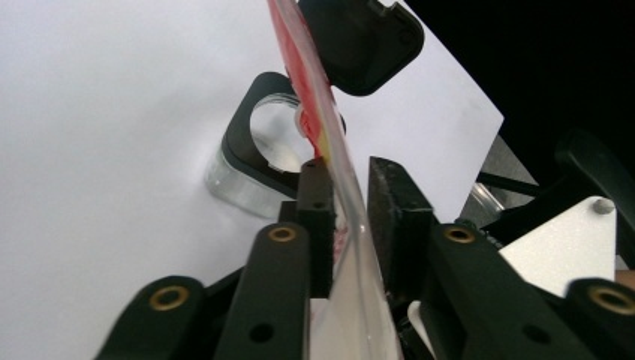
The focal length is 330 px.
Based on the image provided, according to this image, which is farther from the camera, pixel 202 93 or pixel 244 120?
pixel 202 93

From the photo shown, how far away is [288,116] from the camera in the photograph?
0.314 meters

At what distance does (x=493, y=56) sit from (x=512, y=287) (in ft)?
3.335

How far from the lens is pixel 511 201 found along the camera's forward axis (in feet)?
4.914

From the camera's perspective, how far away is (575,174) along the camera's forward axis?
1.282 ft

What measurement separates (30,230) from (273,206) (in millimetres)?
155

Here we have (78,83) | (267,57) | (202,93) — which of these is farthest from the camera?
(267,57)

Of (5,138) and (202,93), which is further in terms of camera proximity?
(202,93)

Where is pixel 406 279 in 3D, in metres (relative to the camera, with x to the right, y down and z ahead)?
(0.022, 0.025, 0.081)

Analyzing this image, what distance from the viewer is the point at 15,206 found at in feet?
0.658

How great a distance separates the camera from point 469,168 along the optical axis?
0.411 metres

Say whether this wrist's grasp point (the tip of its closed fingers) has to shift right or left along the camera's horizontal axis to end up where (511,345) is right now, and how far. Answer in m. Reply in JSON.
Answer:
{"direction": "right", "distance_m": 0.018}

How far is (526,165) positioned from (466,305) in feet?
4.685

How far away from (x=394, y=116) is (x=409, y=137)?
0.099ft

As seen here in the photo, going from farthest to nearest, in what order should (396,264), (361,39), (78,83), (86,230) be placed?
(78,83), (86,230), (361,39), (396,264)

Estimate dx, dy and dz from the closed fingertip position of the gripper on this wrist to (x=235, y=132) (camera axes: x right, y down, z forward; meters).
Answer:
(-0.059, -0.030, 0.084)

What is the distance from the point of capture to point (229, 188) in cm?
25.2

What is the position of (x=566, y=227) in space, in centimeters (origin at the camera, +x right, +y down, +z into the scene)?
(8.6, 1.6, 11.2)

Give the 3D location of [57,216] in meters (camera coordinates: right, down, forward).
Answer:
(-0.169, 0.024, 0.209)

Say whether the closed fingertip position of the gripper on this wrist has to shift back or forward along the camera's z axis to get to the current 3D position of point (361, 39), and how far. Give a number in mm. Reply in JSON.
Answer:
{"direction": "forward", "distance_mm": 78}

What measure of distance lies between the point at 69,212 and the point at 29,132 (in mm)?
60

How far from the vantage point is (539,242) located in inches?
4.39

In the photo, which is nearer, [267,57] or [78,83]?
[78,83]

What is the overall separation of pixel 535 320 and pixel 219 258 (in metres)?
0.228

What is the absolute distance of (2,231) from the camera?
0.638 ft

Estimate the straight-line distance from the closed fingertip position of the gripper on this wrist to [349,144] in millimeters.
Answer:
232

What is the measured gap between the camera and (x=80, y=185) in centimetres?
22.0
